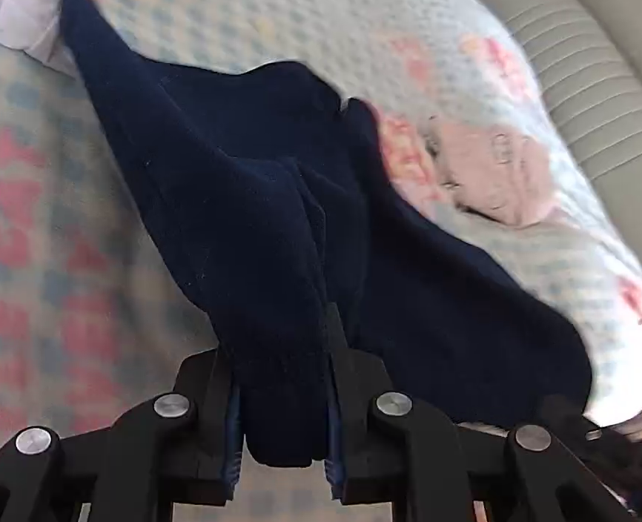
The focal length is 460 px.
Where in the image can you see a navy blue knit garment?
[259, 196]

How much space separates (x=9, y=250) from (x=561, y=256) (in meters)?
0.565

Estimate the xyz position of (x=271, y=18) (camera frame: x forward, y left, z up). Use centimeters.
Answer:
(38.6, 4.4, 22.7)

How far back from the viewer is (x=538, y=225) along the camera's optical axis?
0.568 metres

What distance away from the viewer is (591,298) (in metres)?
0.499

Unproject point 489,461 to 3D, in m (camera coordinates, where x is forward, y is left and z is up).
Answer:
(0.073, -0.031, -0.037)

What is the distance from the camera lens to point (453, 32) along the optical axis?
757 mm

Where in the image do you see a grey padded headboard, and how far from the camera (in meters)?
(622, 78), 0.861 meters

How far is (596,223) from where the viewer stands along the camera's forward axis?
685mm

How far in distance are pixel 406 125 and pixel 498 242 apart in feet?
0.560

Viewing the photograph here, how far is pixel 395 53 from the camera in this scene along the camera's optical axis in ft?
1.982

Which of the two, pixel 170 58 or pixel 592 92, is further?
pixel 592 92

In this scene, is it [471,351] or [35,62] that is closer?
[35,62]

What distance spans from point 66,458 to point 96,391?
4.05 inches

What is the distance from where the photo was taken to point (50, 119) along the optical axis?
18.2cm

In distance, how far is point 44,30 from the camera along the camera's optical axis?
0.597ft

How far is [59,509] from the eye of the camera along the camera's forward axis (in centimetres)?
5.9

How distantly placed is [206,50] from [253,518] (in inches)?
11.70

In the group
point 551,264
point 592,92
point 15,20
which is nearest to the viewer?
point 15,20
